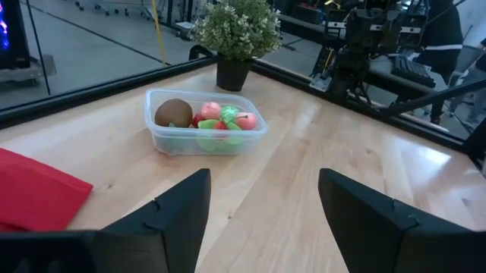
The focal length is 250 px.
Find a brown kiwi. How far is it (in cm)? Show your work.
Position in the image: (175, 111)
Edges: (156, 112), (192, 112)
Apparent span = 192 - 156 = 36 px
True span: about 5.3 cm
Depth = focal length * true span / apparent span = 250 * 5.3 / 36 = 36.8 cm
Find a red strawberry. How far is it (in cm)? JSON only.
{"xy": [198, 117], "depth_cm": 38.7}
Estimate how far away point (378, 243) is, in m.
0.067
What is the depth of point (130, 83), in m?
0.475
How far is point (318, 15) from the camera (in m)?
0.996
